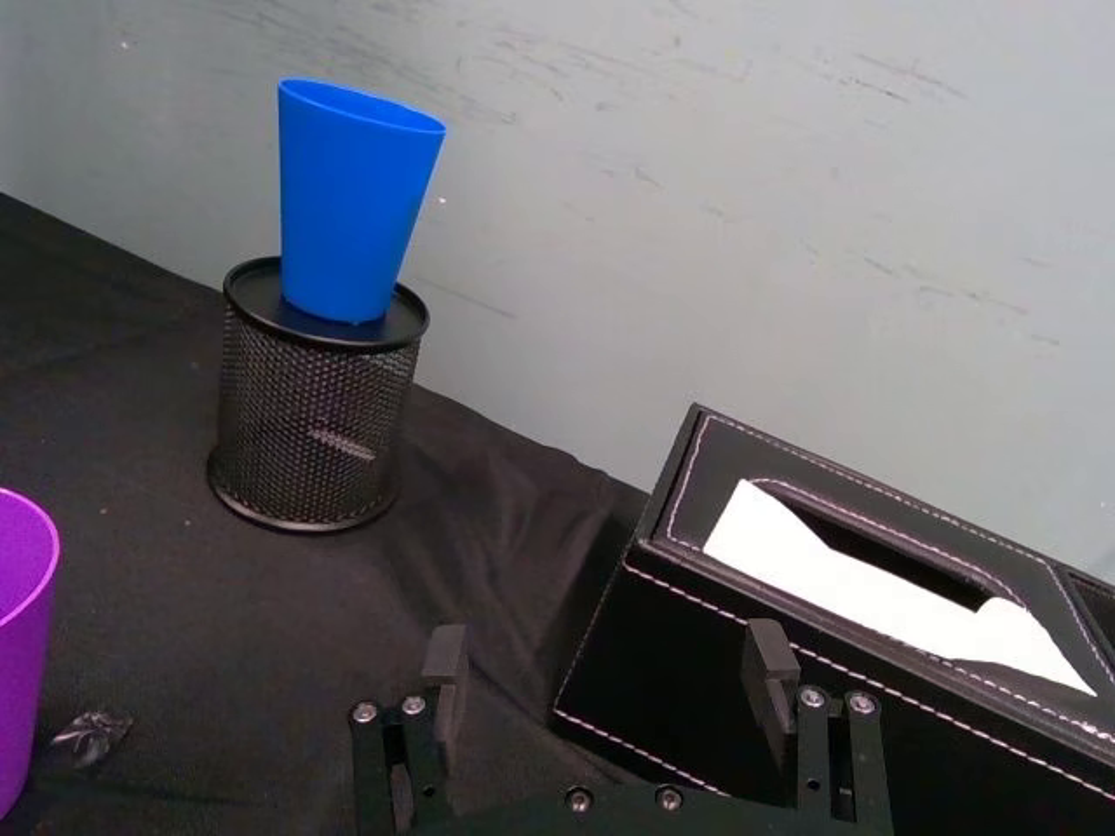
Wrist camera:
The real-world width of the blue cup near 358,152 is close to 5.0 centimeters.
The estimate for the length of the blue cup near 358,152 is 9.4 centimeters.
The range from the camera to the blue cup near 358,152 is 24.0 centimeters.
